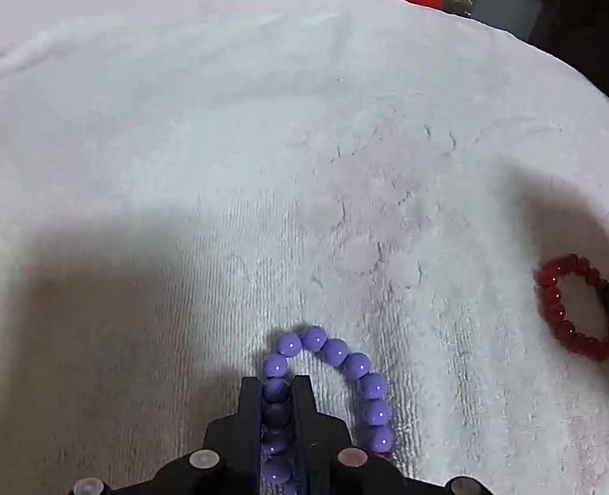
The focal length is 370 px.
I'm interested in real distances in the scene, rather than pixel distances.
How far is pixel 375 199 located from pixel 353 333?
6.9cm

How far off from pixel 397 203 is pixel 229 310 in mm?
93

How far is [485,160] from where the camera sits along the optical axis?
8.04 inches

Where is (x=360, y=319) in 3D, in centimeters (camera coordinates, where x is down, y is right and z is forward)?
(2.7, 2.1, 13.6)

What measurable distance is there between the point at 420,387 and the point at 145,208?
138mm

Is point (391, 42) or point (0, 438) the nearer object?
point (0, 438)

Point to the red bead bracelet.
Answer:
(575, 307)

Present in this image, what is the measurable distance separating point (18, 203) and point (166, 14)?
0.295m

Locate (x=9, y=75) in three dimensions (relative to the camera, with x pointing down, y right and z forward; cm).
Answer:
(-20.6, -31.4, 28.1)

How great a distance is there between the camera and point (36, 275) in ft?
0.431

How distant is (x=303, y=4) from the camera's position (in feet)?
1.222

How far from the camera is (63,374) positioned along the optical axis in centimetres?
10.9

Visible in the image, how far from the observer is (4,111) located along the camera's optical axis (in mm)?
219

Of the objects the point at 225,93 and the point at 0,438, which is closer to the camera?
the point at 0,438

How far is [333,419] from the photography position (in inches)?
3.65

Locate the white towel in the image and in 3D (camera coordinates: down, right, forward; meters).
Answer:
(180, 179), at (-0.034, -0.059, 0.170)

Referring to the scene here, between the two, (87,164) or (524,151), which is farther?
(524,151)

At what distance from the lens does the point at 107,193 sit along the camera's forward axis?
0.162 meters

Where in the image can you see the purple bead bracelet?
(333,403)

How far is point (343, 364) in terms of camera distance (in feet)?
0.408
